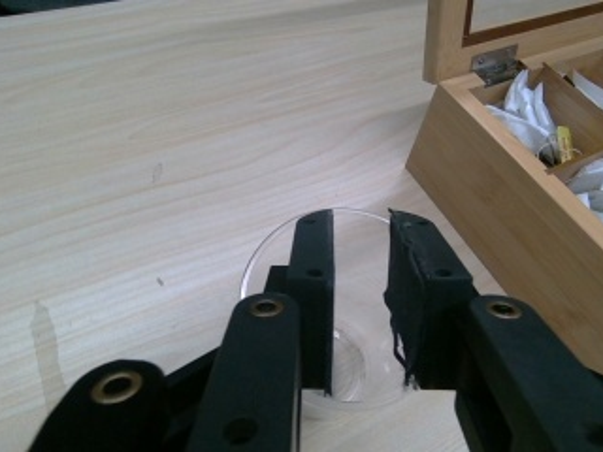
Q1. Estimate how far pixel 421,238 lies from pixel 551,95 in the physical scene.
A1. Approximately 8.9 inches

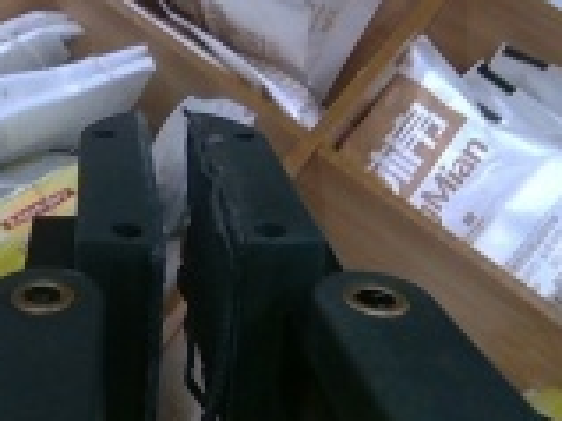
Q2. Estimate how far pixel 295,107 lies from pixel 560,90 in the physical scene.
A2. Approximately 2.4 inches

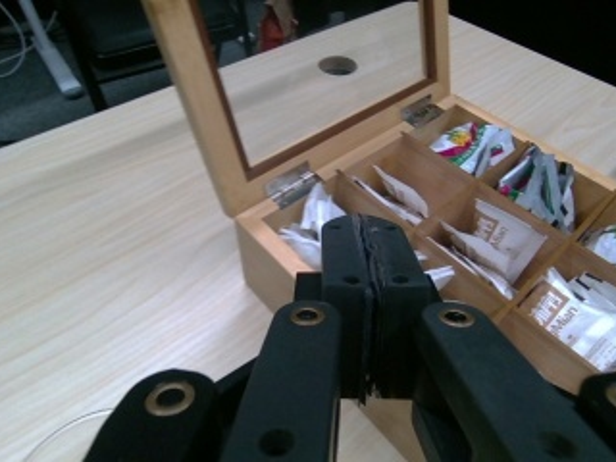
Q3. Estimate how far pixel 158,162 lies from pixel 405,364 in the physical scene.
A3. Approximately 14.9 inches

